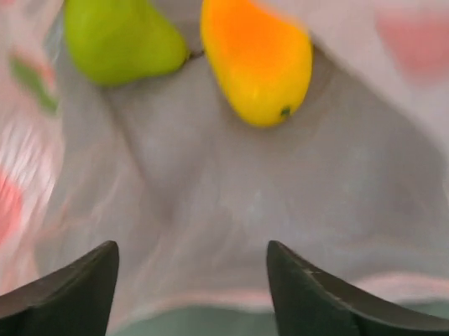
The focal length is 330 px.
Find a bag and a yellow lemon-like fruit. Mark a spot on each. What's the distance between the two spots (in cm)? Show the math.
Bag: pixel (356, 183), depth ≈ 21.5 cm
Yellow lemon-like fruit: pixel (259, 50), depth ≈ 19.8 cm
Offset across the image ≈ 10.4 cm
Depth offset = 21.5 − 19.8 = 1.7 cm
Distance = √(offset across the image² + depth offset²) = √(10.4² + 1.7²) = 10.5 cm
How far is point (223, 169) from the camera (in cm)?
23.8
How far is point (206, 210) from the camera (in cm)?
23.5
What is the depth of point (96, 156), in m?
0.27
